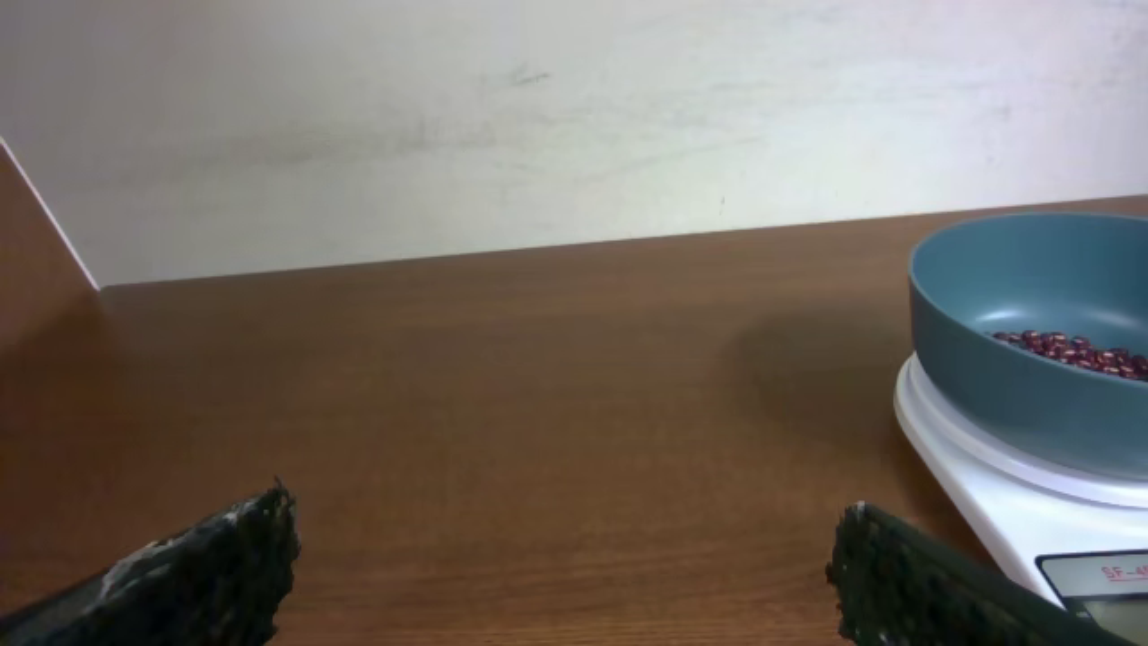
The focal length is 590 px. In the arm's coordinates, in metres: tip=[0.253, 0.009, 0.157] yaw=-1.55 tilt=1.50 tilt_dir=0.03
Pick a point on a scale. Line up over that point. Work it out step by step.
Scale: at (1059, 519)
Where the gripper would land: below the picture
Offset right in the picture: about 0.197 m
Offset up in the picture: about 0.110 m
Picture right, in the arm's axes = (cos(yaw), sin(yaw)) = (cos(-1.55), sin(-1.55)) = (0.021, -1.000)
Picture up, in the arm's axes = (-sin(yaw), cos(yaw)) = (1.000, 0.021)
Move = offset right * picture right + offset up * picture up = 0.197 * (0.021, -1.000) + 0.110 * (1.000, 0.021) = (0.114, -0.195) m
New position = tip + move = (0.253, 0.009) + (0.114, -0.195) = (0.367, -0.186) m
Distance to move = sqrt(0.114^2 + (-0.195)^2) = 0.226 m
Lined up before moving (within 0.02 m)? 0.226 >= 0.02, so no
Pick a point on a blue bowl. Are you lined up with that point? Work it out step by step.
Blue bowl: at (1043, 271)
Where the gripper would land: below the picture
Offset right in the picture: about 0.264 m
Offset up in the picture: about 0.242 m
Picture right, in the arm's axes = (cos(yaw), sin(yaw)) = (cos(-1.55), sin(-1.55)) = (0.021, -1.000)
Picture up, in the arm's axes = (-sin(yaw), cos(yaw)) = (1.000, 0.021)
Move = offset right * picture right + offset up * picture up = 0.264 * (0.021, -1.000) + 0.242 * (1.000, 0.021) = (0.248, -0.259) m
New position = tip + move = (0.253, 0.009) + (0.248, -0.259) = (0.501, -0.250) m
Distance to move = sqrt(0.248^2 + (-0.259)^2) = 0.359 m
Lined up (within 0.02 m)? 0.359 >= 0.02, so no
